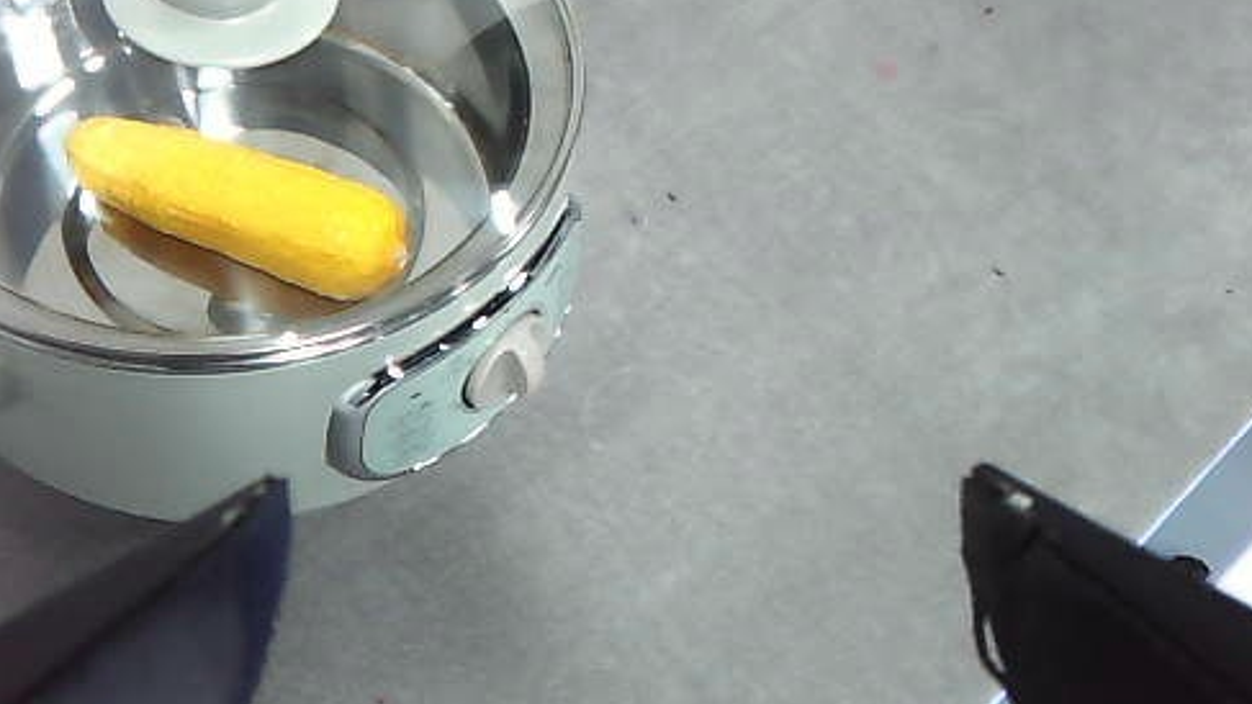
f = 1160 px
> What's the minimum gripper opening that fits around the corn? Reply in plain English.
About 4.1 centimeters, judging by the image.
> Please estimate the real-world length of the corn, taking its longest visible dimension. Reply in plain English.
It measures roughly 13.2 centimeters.
